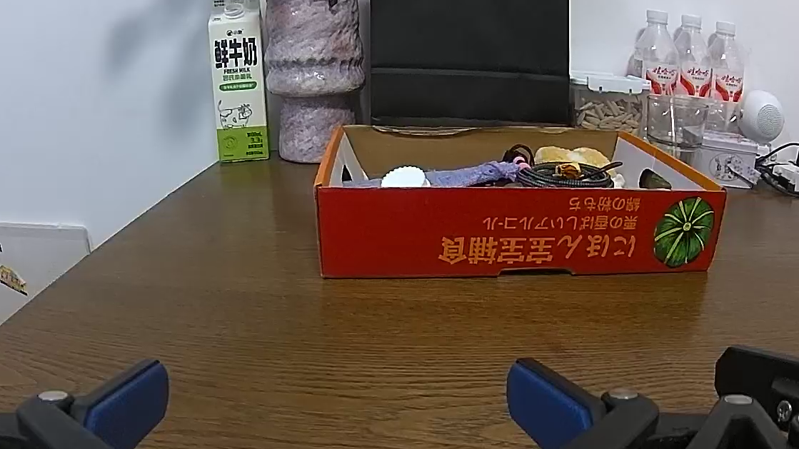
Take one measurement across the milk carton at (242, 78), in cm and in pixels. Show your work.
True span ≈ 7.3 cm
Opposite edges: (213, 80), (264, 77)
Apparent span = √((264 − 213)² + (80 − 77)²) = 51 px
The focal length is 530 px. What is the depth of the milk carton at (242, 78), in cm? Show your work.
Depth = focal length × true span / apparent span = 530 × 7.3 / 51 = 75.9 cm
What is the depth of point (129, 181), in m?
0.934
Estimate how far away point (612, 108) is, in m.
0.622
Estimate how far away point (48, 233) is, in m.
1.009
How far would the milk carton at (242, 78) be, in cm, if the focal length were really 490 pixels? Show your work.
Depth = focal length × true span / apparent span = 490 × 7.3 / 51 = 70.1 cm
